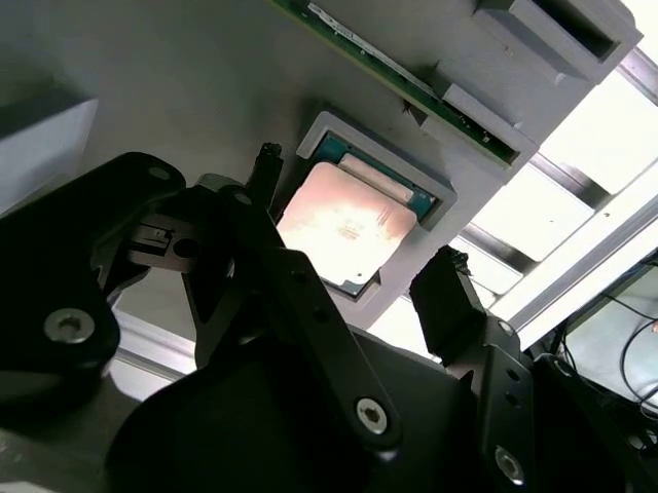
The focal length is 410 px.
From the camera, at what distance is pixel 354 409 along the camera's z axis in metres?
0.062

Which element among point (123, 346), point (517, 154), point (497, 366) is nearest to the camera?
point (497, 366)

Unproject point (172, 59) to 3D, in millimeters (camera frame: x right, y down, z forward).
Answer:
(-51, -61, 133)

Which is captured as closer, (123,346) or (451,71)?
(451,71)

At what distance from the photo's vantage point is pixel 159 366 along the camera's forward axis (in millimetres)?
226

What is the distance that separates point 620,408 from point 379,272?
1.742 metres

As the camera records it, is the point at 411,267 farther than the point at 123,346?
No

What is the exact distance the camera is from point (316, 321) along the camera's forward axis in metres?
0.077

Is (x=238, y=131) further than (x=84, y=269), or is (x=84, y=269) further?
(x=238, y=131)

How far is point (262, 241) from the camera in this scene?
9.8cm

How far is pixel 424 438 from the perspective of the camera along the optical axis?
0.069 m

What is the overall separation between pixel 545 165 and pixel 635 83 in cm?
3.8

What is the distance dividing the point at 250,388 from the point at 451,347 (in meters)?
0.069

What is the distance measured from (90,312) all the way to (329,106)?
103mm

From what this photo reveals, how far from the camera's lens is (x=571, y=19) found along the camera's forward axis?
0.107 metres

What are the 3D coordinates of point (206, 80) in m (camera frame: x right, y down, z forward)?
(-0.041, -0.055, 0.136)

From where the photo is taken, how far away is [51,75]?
13.7 cm

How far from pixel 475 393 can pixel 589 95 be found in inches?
4.66

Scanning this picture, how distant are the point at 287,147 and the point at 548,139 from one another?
0.097m

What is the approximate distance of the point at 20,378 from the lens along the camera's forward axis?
5.3 centimetres

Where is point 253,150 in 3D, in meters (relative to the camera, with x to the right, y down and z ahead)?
(-0.027, -0.034, 0.149)

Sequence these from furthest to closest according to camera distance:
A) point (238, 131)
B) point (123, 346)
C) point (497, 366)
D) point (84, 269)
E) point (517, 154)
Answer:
point (123, 346), point (238, 131), point (517, 154), point (497, 366), point (84, 269)

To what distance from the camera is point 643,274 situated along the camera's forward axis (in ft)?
3.423
